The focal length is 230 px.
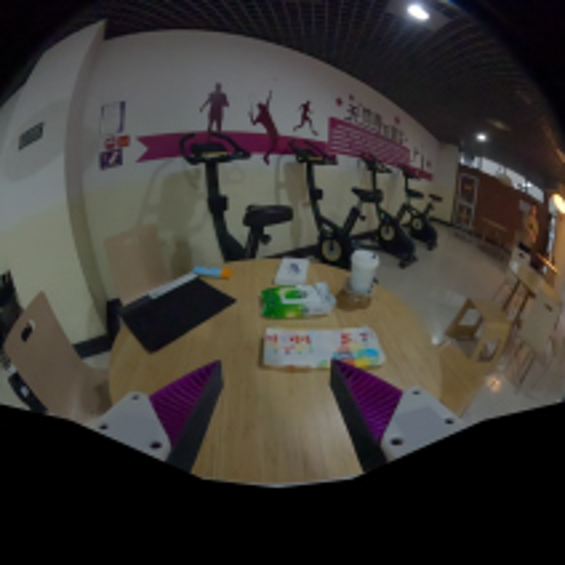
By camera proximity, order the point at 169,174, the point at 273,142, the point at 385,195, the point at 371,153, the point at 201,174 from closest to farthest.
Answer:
1. the point at 169,174
2. the point at 201,174
3. the point at 273,142
4. the point at 371,153
5. the point at 385,195

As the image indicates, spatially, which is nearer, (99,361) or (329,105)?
(99,361)

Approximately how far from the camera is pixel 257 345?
56.3 centimetres

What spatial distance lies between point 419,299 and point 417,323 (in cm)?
197.6

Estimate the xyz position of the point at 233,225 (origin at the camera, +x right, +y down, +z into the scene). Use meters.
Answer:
(-0.510, -0.594, 2.338)

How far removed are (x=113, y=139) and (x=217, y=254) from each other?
5.221 ft

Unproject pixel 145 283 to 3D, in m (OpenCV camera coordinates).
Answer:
(-0.895, 0.014, 1.338)

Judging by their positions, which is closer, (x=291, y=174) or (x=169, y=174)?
(x=169, y=174)

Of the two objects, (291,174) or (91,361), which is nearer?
(91,361)

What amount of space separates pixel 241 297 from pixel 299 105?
2484 mm

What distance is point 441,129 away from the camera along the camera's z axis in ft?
12.030

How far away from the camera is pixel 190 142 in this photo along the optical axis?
1657 mm

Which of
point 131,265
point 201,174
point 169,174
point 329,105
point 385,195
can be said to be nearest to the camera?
point 131,265

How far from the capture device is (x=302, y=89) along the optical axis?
1980mm

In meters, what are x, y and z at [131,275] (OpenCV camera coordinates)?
(-0.939, -0.036, 1.240)

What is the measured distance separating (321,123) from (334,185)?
89.0 centimetres

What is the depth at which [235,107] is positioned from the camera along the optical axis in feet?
5.635

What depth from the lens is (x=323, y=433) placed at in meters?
0.362

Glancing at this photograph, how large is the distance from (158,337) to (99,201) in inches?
65.24

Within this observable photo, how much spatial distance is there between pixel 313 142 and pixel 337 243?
4.355 feet

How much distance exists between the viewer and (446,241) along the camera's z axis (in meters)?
4.347

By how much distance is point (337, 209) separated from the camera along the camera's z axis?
3193 millimetres

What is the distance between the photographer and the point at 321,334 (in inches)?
23.20
